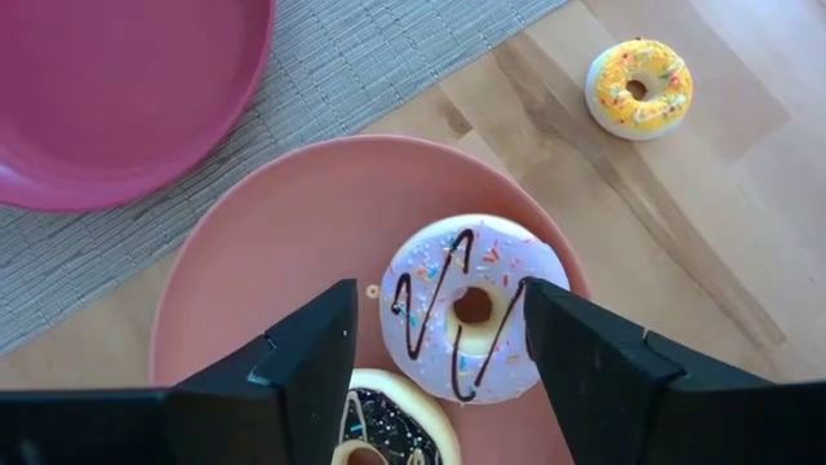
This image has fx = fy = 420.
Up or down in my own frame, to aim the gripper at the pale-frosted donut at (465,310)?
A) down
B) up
A) down
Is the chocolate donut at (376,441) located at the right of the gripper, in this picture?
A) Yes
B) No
B) No
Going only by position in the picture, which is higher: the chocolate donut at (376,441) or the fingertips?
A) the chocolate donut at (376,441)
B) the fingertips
B) the fingertips
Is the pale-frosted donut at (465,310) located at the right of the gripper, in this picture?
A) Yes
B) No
A) Yes
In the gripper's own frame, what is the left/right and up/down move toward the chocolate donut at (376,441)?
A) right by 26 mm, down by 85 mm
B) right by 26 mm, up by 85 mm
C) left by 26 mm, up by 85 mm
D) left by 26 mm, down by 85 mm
D) left by 26 mm, down by 85 mm
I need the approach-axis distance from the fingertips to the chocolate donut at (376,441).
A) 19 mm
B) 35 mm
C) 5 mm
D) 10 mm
B) 35 mm
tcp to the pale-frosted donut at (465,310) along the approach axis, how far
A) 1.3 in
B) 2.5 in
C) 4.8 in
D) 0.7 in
B) 2.5 in
